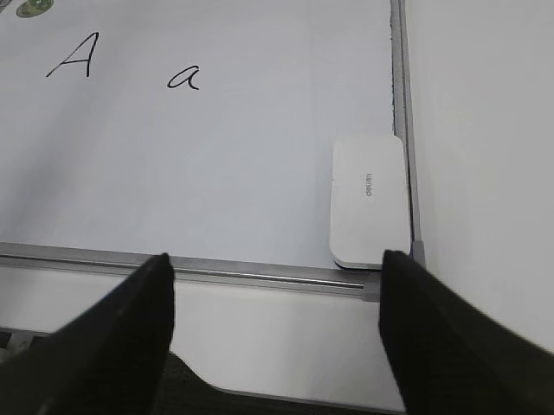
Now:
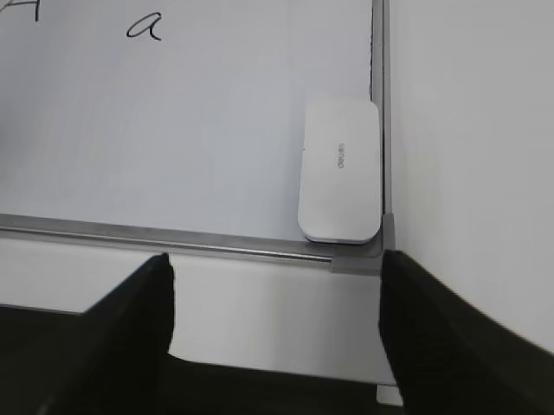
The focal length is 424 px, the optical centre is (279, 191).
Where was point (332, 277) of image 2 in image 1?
[365, 306]
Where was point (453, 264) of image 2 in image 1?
[486, 291]
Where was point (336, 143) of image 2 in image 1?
[363, 173]
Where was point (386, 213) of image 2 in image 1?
[415, 240]
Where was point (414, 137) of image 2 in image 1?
[439, 169]
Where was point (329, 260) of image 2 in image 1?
[361, 287]
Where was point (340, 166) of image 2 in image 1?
[368, 194]
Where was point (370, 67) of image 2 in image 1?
[393, 107]
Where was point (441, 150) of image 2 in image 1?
[466, 181]
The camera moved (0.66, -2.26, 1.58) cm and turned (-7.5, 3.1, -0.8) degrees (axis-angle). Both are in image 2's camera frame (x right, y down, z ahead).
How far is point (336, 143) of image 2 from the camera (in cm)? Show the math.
Same point in image 1: (363, 173)
Lens distortion: small
Without the rotation = (363, 173) rotated by (7.5, -3.1, 0.8) degrees = (341, 118)
Disparity in y = 118 - 143 = -25 px
Pixels from centre = 118 - 191 = -73 px
Depth = (focal length × move down - pixels from centre × move ahead) / disparity = (424 × (-2.26) - (-73) × 1.58) / (-25) = (-958.24 - (-115.34)) / (-25) = -842.9 / (-25) = 33.7 cm
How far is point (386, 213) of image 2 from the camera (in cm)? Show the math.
Same point in image 1: (415, 240)
Lens distortion: small
Without the rotation = (415, 240) rotated by (7.5, -3.1, 0.8) degrees = (389, 186)
Disparity in y = 186 - 213 = -27 px
Pixels from centre = 186 - 191 = -5 px
Depth = (focal length × move down - pixels from centre × move ahead) / disparity = (424 × (-2.26) - (-5) × 1.58) / (-27) = (-958.24 - (-7.9)) / (-27) = -950.34 / (-27) = 35.2 cm
